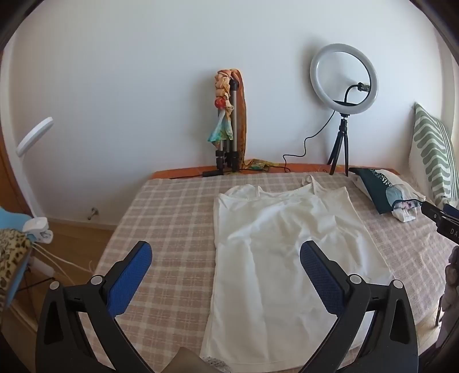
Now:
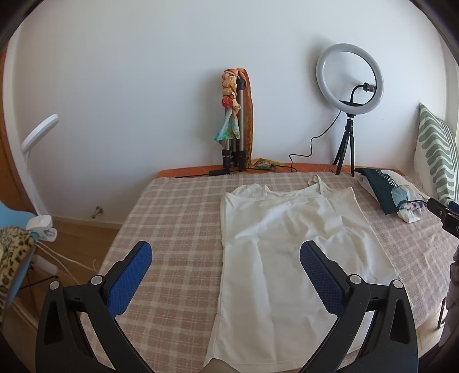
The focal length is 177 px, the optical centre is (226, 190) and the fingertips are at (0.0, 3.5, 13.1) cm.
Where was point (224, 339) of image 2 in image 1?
[216, 339]
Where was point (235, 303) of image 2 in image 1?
[227, 304]
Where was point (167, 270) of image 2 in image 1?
[161, 271]
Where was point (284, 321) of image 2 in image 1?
[276, 322]
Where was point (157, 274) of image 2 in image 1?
[151, 274]
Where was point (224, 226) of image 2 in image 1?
[217, 227]
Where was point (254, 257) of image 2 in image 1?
[246, 258]
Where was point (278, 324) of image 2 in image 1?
[270, 325]
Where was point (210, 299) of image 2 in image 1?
[203, 300]
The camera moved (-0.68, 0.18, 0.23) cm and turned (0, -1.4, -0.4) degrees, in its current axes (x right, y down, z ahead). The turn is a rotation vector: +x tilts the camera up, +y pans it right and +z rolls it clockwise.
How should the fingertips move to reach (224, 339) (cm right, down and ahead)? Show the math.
Same point in image 1: (216, 339)
Lens distortion: too large to triangulate
Depth ≈ 18.0 cm
Right of the camera ≈ -0.3 cm
Down from the camera ≈ 20.7 cm
From the fingertips = (right, down, depth) - fingertips = (-0.3, 20.7, 18.0) - (0.0, 3.5, 13.1) = (-0.3, 17.2, 4.9) cm
Between the fingers? no
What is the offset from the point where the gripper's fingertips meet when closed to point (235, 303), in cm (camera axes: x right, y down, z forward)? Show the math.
Same point in image 1: (227, 304)
Lens distortion: too large to triangulate
Depth ≈ 22.8 cm
Right of the camera ≈ 1.3 cm
Down from the camera ≈ 17.2 cm
From the fingertips = (right, down, depth) - fingertips = (1.3, 17.2, 22.8) - (0.0, 3.5, 13.1) = (1.3, 13.7, 9.7) cm
Between the fingers? no
